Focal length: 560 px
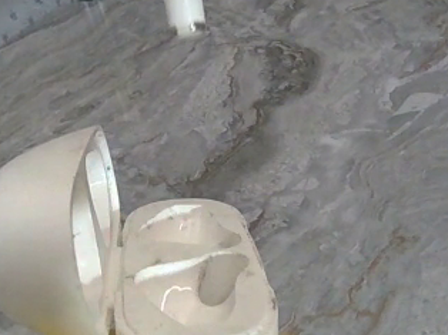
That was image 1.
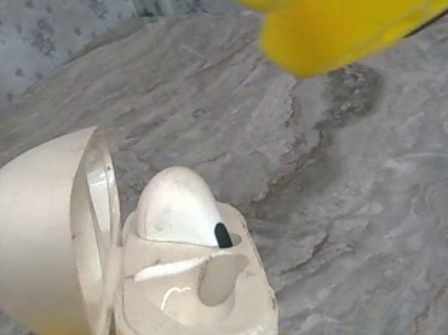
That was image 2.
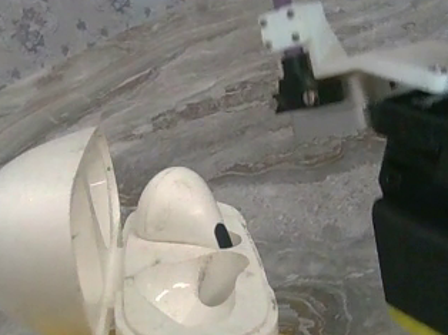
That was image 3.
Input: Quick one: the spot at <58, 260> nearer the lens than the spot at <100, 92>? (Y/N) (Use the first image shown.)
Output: Y
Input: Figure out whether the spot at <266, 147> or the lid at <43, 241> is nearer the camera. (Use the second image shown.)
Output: the lid at <43, 241>
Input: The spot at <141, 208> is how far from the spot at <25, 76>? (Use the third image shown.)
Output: around 54 centimeters
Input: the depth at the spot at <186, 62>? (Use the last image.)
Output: around 54 centimeters
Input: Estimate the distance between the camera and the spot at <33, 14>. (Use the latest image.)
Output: around 58 centimeters
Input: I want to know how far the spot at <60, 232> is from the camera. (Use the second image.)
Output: around 6 centimeters
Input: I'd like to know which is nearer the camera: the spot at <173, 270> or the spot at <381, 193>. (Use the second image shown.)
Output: the spot at <173, 270>
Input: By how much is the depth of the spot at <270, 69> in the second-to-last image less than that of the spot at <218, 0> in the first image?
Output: 9 centimeters
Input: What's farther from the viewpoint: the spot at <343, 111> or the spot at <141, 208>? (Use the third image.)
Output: the spot at <343, 111>
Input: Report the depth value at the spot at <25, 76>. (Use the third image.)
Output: around 58 centimeters
